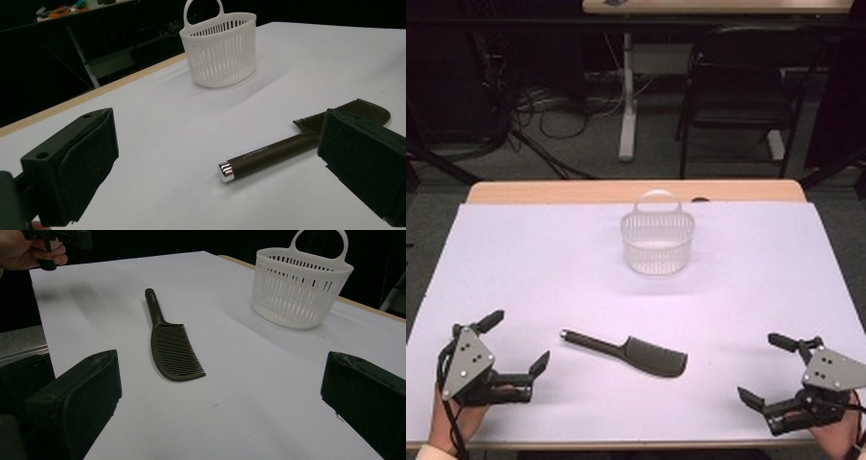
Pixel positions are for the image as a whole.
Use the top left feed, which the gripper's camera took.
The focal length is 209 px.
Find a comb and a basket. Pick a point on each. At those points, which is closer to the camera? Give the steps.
Comb: at (287, 144), depth ≈ 21.4 cm
Basket: at (220, 47), depth ≈ 31.6 cm
Depths: 21.4 < 31.6
Closer to the camera: comb
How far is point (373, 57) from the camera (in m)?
0.37
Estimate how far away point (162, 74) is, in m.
0.45
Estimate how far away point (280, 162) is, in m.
0.21
